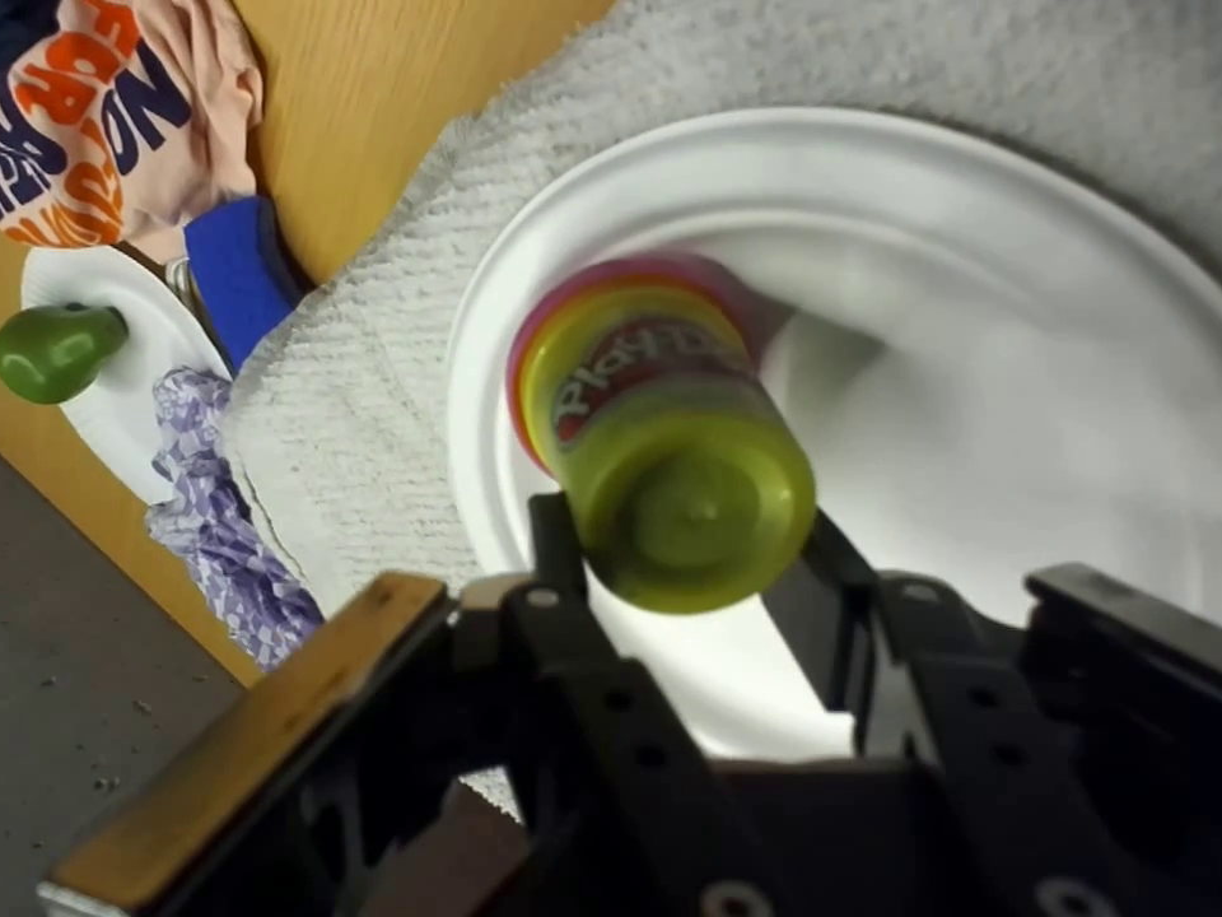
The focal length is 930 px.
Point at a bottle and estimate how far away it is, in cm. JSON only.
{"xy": [665, 427], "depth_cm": 13.7}
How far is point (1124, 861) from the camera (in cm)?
7.3
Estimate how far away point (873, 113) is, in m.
0.15
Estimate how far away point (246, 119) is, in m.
0.43
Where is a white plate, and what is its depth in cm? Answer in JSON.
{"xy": [1052, 484], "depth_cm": 16.8}
